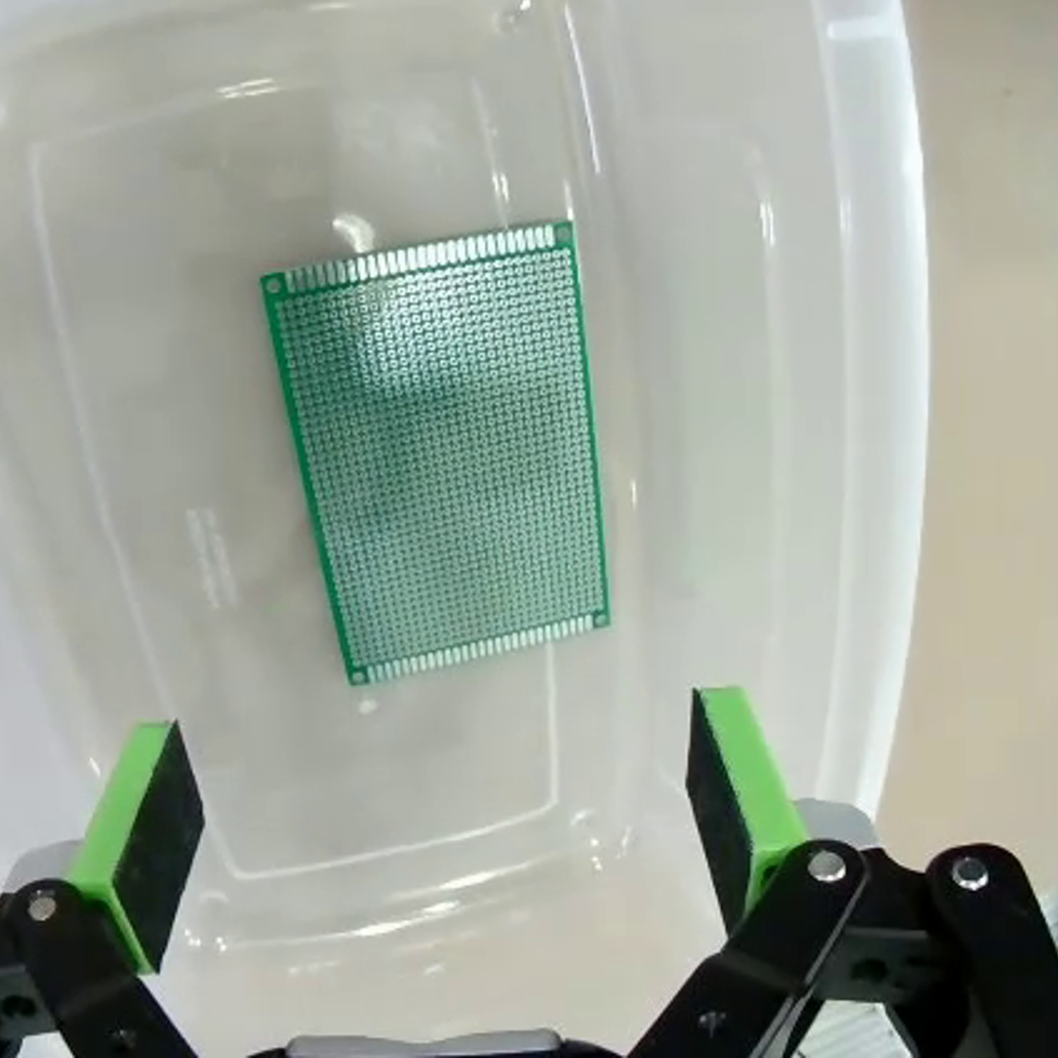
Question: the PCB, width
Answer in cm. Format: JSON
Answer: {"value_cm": 8}

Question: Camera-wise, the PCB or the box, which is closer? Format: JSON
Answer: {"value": "box"}

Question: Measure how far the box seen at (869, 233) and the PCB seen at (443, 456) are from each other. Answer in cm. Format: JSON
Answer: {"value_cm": 13}

